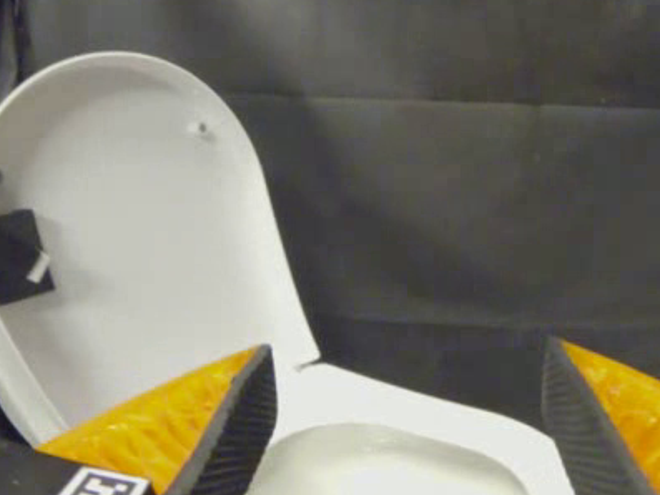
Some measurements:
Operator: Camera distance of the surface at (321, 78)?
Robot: approx. 27.0 in
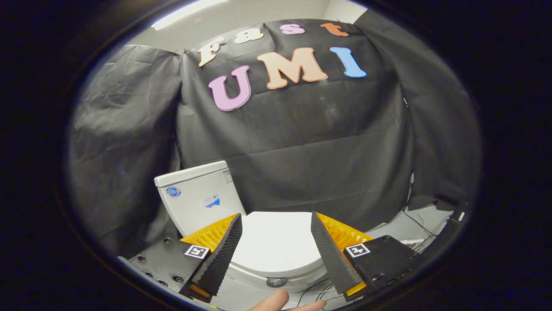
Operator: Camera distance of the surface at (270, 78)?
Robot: approx. 25.4 in
